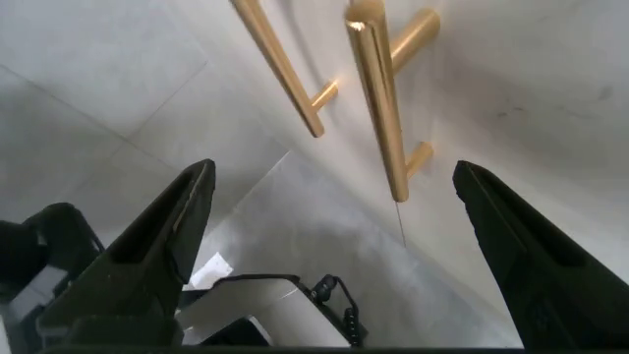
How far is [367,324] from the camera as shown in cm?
69.2

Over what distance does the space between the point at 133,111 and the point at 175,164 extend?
159 millimetres

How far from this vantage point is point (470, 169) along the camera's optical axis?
0.117m

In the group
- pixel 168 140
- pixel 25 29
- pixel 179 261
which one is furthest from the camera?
pixel 168 140

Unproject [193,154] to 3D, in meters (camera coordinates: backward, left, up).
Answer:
(-0.705, 0.263, 0.050)

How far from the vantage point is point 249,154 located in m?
0.815

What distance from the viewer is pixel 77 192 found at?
1.917 feet

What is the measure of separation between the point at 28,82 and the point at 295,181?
1.892 feet

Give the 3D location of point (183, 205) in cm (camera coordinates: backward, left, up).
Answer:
(-10.4, 4.2, -0.9)

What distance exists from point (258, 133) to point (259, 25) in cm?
64.3

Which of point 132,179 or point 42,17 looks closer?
point 42,17

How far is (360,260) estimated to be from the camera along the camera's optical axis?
0.747 metres

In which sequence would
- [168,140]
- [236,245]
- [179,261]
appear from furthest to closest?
[236,245] → [168,140] → [179,261]

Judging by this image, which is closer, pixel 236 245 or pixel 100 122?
pixel 100 122

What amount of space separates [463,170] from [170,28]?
1.752ft

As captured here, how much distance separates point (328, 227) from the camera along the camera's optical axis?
0.801 meters

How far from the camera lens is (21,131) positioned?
473 millimetres

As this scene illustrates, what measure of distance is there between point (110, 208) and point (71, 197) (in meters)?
0.078

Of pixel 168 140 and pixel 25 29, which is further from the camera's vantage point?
pixel 168 140

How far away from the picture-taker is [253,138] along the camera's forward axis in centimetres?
78.9

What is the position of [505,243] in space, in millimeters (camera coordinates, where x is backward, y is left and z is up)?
(-95, -57, -20)

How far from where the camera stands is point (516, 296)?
0.091 meters

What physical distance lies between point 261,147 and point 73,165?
40.0 cm
